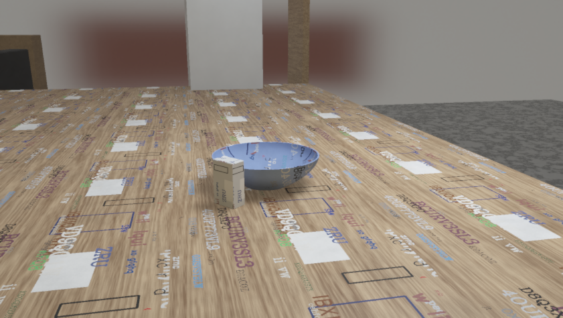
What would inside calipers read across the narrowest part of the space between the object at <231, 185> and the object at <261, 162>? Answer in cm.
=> 0.6 cm
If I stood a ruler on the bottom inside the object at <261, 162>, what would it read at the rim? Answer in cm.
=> 3.6 cm
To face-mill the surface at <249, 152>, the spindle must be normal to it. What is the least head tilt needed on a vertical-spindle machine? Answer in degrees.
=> 54°
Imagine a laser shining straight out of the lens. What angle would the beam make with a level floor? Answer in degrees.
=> 16°
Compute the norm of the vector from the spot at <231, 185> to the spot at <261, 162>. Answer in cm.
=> 14.5 cm
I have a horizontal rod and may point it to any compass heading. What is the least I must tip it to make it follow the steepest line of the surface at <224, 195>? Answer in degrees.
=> 90°
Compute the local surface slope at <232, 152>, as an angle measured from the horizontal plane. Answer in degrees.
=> 61°
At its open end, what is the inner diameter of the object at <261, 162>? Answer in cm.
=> 13.6 cm
